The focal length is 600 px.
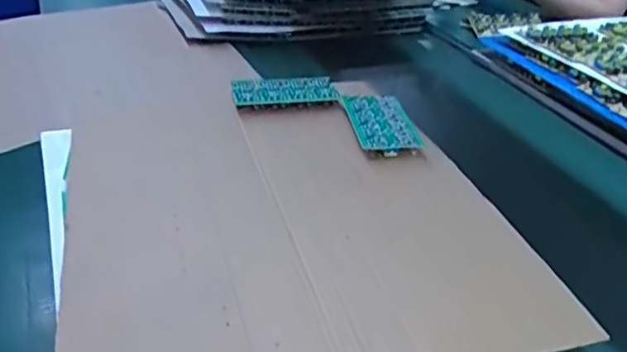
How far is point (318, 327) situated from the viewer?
88.3cm

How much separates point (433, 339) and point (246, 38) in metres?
0.675

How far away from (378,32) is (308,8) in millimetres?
175

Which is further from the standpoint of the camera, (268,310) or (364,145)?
(268,310)

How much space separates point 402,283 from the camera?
879 mm

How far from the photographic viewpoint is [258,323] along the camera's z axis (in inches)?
33.17

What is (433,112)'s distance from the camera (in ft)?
3.233

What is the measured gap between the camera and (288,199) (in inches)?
28.72

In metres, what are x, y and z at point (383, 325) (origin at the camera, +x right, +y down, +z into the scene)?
(0.107, 0.229, 0.916)

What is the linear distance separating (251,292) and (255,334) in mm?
83

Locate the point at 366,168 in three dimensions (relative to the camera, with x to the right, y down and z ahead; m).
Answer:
(0.064, -0.009, 0.721)

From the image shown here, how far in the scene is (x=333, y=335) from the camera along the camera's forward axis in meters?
0.900

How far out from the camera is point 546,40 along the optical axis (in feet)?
3.578

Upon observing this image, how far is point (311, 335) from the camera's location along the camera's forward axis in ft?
2.911

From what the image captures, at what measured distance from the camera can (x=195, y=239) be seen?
29.86 inches

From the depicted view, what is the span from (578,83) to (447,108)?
0.213 m

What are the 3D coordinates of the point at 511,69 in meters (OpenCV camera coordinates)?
(0.353, -0.189, 1.063)

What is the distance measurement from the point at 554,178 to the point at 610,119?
12.0 centimetres

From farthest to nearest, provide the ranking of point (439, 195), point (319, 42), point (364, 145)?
point (319, 42), point (439, 195), point (364, 145)

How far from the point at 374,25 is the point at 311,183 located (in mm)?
680

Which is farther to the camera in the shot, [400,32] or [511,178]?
[400,32]

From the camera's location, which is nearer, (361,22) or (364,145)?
(364,145)

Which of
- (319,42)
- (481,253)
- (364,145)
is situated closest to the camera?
(364,145)
